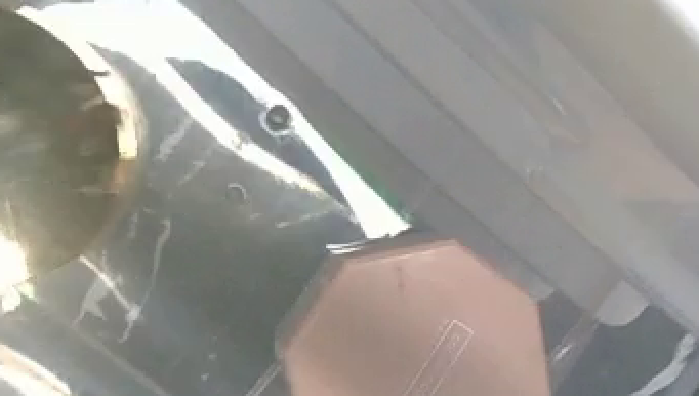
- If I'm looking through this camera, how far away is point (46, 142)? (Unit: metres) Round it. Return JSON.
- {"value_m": 0.18}
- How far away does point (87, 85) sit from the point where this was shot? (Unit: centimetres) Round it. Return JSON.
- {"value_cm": 18}
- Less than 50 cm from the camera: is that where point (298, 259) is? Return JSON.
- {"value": true}
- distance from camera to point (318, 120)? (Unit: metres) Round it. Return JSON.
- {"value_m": 0.31}
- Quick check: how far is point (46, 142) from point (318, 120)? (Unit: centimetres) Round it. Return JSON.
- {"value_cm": 14}
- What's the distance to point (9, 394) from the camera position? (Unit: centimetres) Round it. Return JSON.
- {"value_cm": 29}
